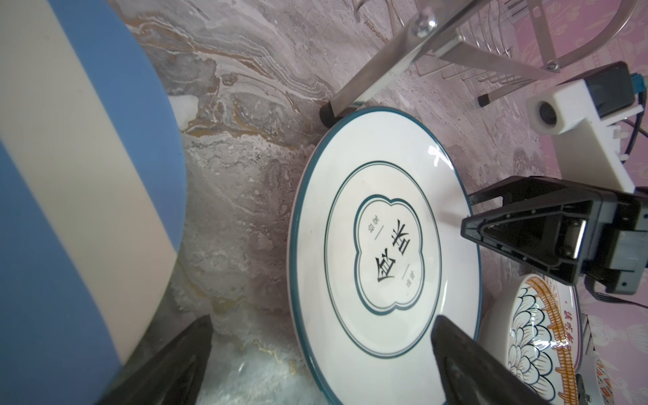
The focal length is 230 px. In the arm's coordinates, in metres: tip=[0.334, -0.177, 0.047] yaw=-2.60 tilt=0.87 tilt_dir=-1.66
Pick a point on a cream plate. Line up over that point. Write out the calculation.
Cream plate: at (383, 263)
Going straight down, the gripper lands at: (303, 322)
Offset right in the picture ≈ 0.080 m
Offset up in the picture ≈ 0.020 m
Picture right, in the arm's axes = (cos(yaw), sin(yaw)) = (cos(-2.60), sin(-2.60)) = (-0.857, -0.516)
Picture up, in the arm's axes = (-sin(yaw), cos(yaw)) = (0.516, -0.857)
Move = offset right × picture right + offset up × picture up = 0.080 × (-0.857, -0.516) + 0.020 × (0.516, -0.857) = (-0.058, -0.058) m
Goal = tip + move = (0.334, -0.177) + (-0.058, -0.058) = (0.276, -0.235) m
Length of the move = √((-0.058)² + (-0.058)²) = 0.082 m
Lined up already (within 0.02 m)? 0.082 ≥ 0.02, so no
